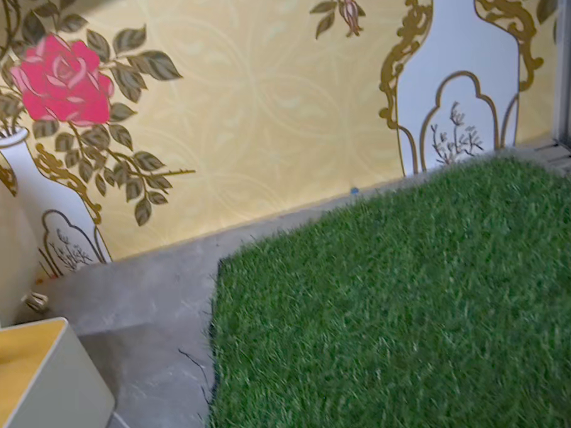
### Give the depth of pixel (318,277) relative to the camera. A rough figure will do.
42 cm

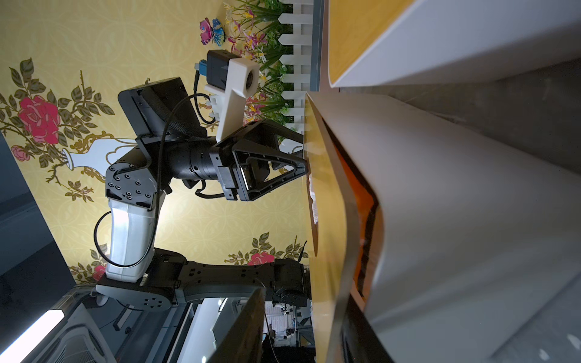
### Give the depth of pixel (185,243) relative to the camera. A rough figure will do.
76 cm

